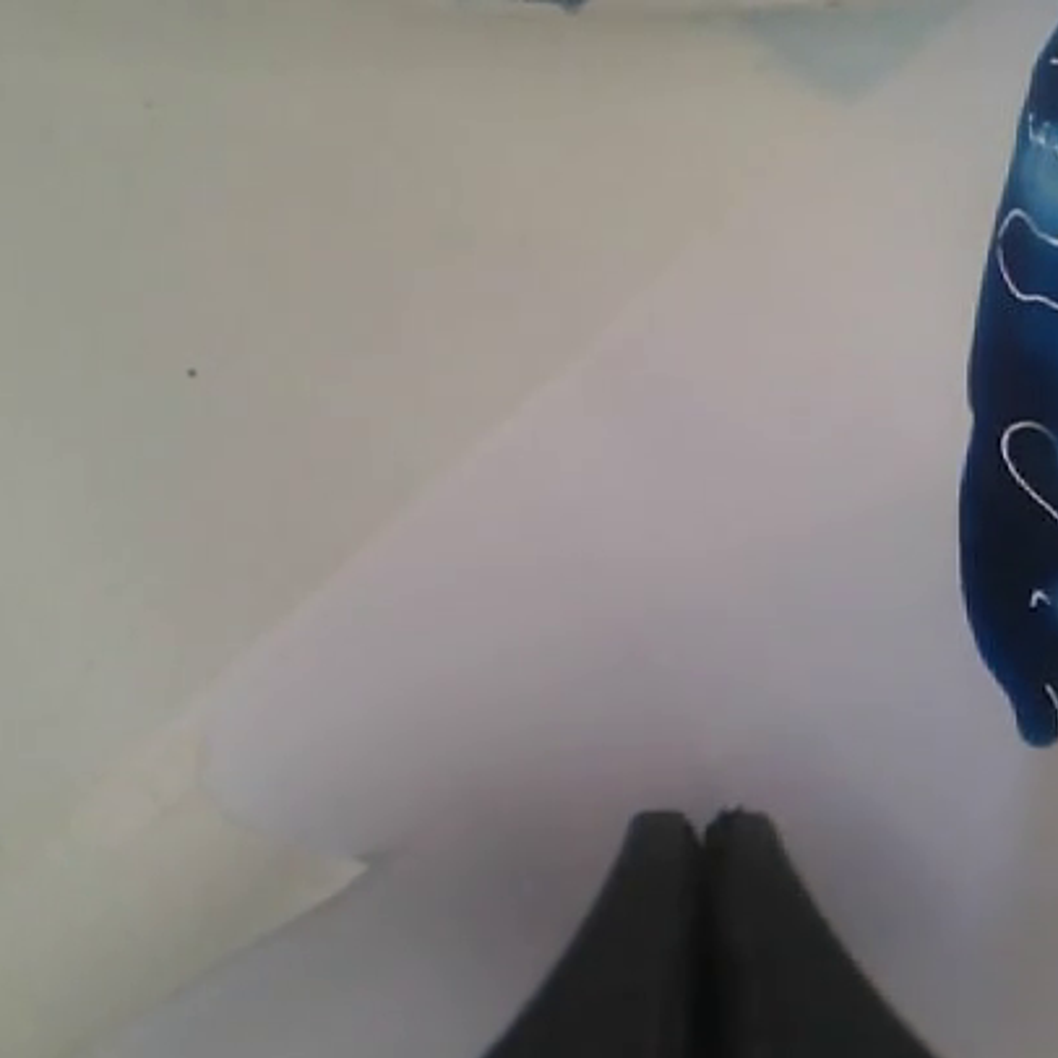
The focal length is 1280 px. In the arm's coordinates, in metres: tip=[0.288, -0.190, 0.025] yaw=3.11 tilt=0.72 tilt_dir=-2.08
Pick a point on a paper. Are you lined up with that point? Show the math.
Paper: at (738, 522)
Spot straight below the gripper: (644, 910)
Offset right in the picture ≈ 0.012 m
Offset up in the picture ≈ 0.044 m
Picture right, in the arm's axes = (cos(yaw), sin(yaw)) = (cos(3.11), sin(3.11)) = (-1.000, 0.032)
Picture up, in the arm's axes = (-sin(yaw), cos(yaw)) = (-0.032, -1.000)
Move = offset right × picture right + offset up × picture up = 0.012 × (-1.000, 0.032) + 0.044 × (-0.032, -1.000) = (-0.013, -0.044) m
Goal = tip + move = (0.288, -0.190) + (-0.013, -0.044) = (0.275, -0.234) m
Distance to move = √((-0.013)² + (-0.044)²) = 0.046 m
Lined up (within 0.02 m)? 0.046 ≥ 0.02, so no
